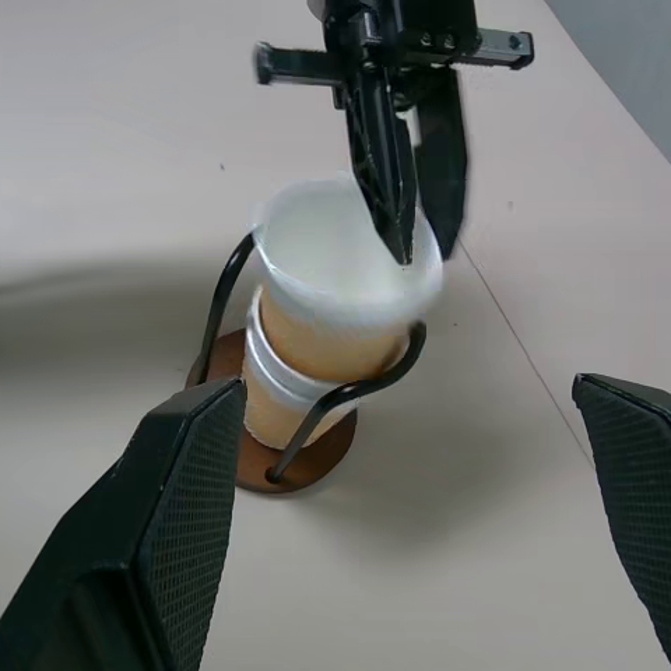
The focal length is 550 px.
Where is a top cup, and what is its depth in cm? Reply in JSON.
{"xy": [338, 306], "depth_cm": 19.0}
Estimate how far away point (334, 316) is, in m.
0.191
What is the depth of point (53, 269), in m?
0.332
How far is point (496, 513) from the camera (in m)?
0.347
